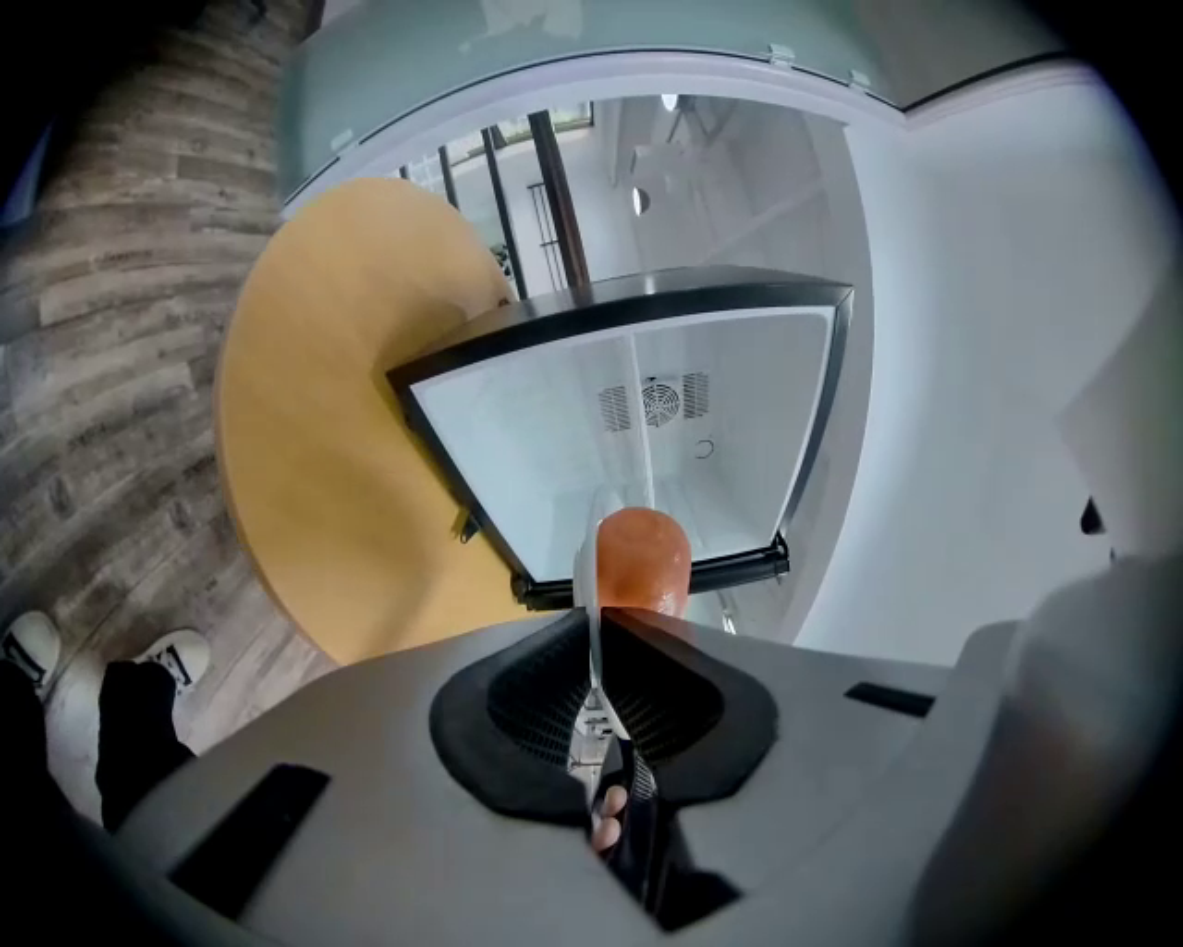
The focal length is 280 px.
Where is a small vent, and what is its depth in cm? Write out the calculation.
Pixel: (614, 400)
Edges: (611, 387), (618, 431)
Apparent size = √((618 − 611)² + (431 − 387)²) = 45 px
Actual size ≈ 8.4 cm
Depth = focal length × actual size ÷ apparent size = 280 × 8.4 ÷ 45 = 52.3 cm
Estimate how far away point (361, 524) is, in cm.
20.6
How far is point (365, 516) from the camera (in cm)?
21.1
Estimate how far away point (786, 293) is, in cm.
18.7
